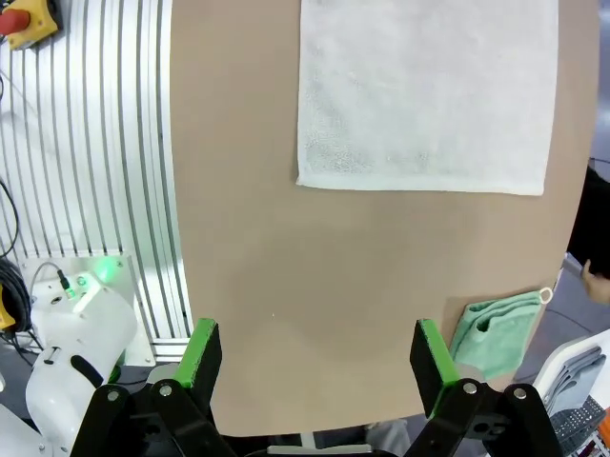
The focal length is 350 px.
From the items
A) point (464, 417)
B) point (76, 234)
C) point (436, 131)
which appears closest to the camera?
point (464, 417)

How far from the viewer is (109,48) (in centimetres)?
38.1

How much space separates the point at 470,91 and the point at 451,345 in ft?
1.231

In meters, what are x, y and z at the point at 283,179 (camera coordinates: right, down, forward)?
(-0.024, -0.060, 0.362)

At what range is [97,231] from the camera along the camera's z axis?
1.595 feet

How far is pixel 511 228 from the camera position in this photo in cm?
43.4

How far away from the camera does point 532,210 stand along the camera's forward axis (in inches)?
16.85

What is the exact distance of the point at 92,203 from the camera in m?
0.468

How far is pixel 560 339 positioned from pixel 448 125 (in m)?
2.499

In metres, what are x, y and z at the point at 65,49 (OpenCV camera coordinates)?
(-0.357, -0.277, 0.365)

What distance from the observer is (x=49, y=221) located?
465 millimetres

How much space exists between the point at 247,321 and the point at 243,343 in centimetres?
3.8

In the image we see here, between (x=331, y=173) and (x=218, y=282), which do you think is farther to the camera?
(x=218, y=282)

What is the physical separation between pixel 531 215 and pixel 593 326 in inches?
102.38

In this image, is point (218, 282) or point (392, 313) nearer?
point (218, 282)

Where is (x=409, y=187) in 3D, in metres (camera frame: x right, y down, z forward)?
(0.118, -0.057, 0.385)

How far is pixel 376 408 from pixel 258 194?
42.8 cm

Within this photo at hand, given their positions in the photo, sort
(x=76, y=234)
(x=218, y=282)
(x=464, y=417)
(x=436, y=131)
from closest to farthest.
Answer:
(x=464, y=417) → (x=436, y=131) → (x=218, y=282) → (x=76, y=234)

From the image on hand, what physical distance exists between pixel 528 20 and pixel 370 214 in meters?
0.338

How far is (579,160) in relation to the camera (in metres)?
0.408

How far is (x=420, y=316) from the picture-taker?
468 mm

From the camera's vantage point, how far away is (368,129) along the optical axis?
350 millimetres

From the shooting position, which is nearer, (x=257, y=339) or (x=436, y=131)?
(x=436, y=131)
